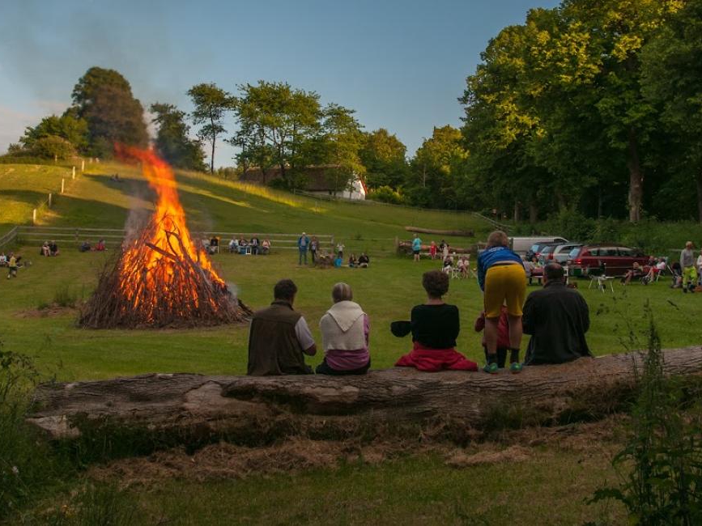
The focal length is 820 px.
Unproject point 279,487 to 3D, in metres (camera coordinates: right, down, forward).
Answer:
(-0.56, 1.76, 6.43)

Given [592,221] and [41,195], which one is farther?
[41,195]

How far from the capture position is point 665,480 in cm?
399

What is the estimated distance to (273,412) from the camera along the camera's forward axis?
739 cm

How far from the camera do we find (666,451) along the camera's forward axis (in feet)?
13.1

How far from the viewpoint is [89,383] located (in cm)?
755

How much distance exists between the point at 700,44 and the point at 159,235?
24369mm

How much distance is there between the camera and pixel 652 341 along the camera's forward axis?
414cm

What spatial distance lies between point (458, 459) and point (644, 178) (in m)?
52.8

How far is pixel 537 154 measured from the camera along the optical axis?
4683 centimetres

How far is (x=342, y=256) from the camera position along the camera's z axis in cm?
4044

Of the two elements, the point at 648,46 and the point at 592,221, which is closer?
the point at 648,46

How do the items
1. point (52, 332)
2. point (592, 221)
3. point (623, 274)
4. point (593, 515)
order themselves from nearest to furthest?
point (593, 515)
point (52, 332)
point (623, 274)
point (592, 221)

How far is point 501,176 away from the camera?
55327 mm

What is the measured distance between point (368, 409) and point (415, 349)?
41.1 inches

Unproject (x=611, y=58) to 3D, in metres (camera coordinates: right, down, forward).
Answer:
(13.84, -10.85, 43.76)

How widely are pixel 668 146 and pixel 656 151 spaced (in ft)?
2.16

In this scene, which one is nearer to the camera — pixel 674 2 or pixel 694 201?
pixel 674 2

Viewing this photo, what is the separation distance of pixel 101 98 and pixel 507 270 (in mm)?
13716

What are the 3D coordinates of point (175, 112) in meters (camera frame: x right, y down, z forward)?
(-4.12, -3.54, 19.25)

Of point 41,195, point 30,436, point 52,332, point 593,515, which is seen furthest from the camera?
point 41,195

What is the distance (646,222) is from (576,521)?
39.3 m

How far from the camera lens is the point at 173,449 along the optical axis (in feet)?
23.3
